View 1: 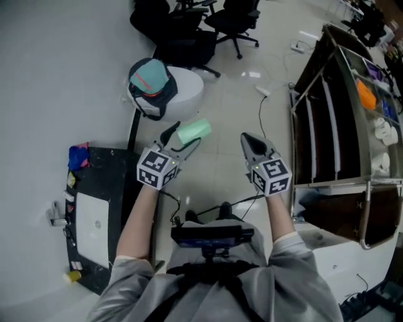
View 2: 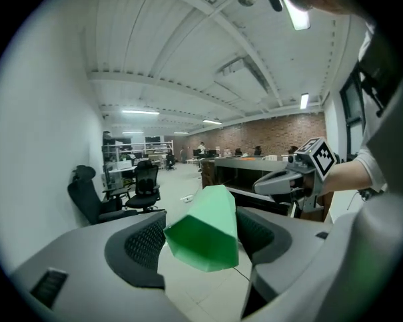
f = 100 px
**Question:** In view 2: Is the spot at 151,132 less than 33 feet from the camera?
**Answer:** yes

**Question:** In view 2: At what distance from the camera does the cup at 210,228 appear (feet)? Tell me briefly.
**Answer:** 0.2 feet from the camera.

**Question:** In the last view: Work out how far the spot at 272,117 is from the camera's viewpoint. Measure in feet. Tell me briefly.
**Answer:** It's roughly 11.5 feet from the lens.

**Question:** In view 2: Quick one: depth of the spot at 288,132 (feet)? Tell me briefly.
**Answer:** That's 10.4 feet.

